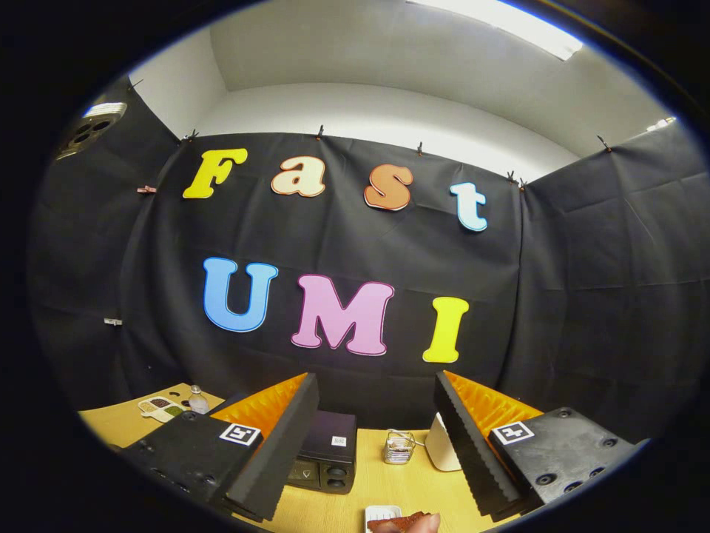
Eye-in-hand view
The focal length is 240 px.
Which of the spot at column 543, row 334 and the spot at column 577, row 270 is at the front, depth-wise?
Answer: The spot at column 577, row 270
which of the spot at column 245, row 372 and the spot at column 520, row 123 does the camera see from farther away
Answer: The spot at column 520, row 123
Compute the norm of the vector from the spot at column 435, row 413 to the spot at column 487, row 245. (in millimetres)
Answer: 852 mm
